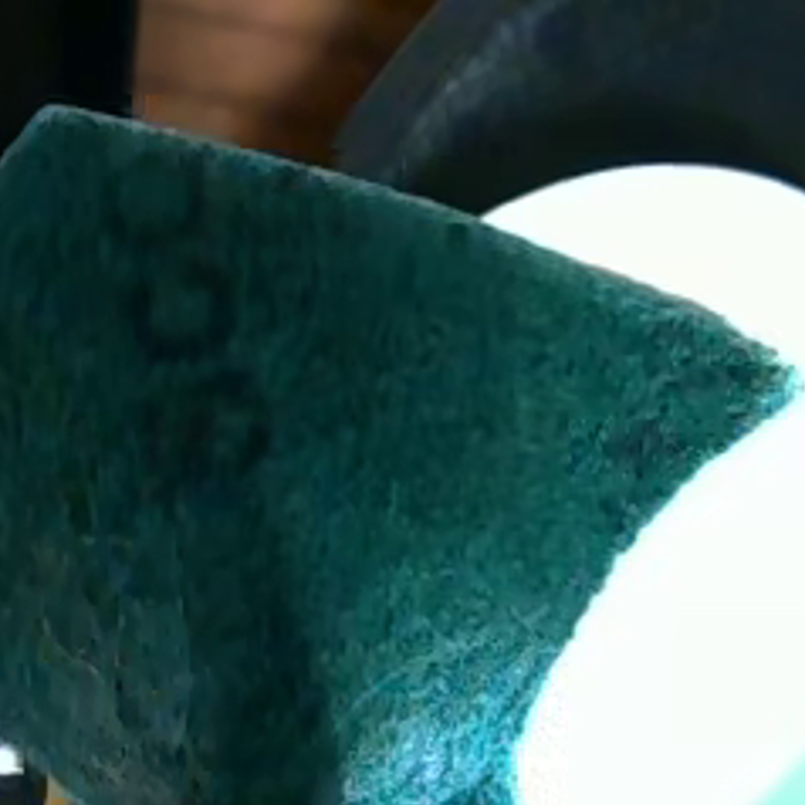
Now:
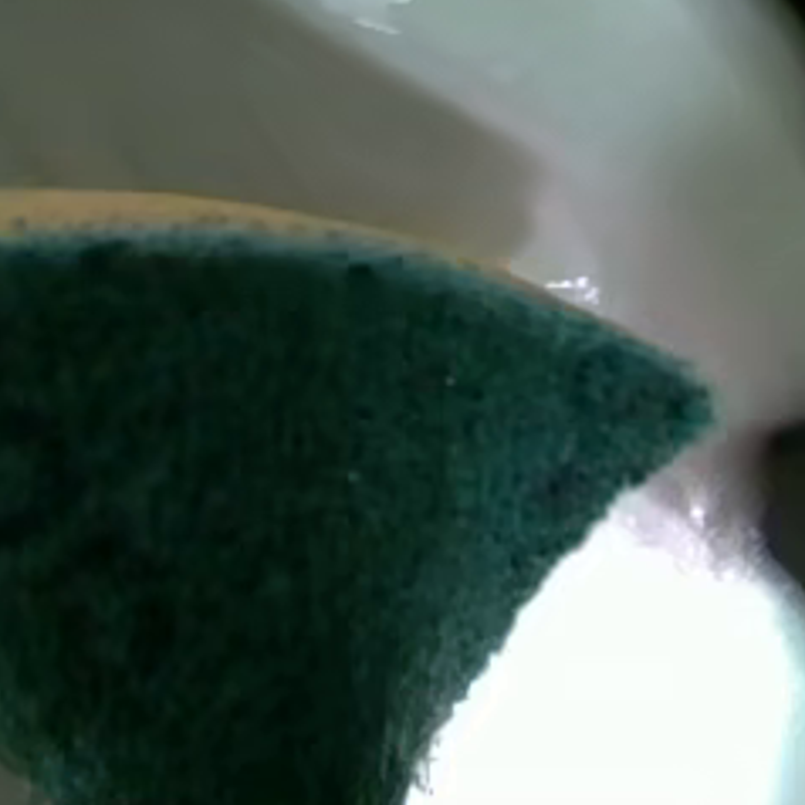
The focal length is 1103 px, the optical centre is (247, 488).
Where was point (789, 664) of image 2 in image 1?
out of view
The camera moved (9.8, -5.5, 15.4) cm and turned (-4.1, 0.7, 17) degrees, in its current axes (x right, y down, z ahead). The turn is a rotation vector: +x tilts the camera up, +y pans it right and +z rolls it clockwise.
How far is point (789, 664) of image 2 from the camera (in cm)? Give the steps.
Same point in image 1: out of view, so can't triangulate
Depth by eye ≈ 12.1 cm
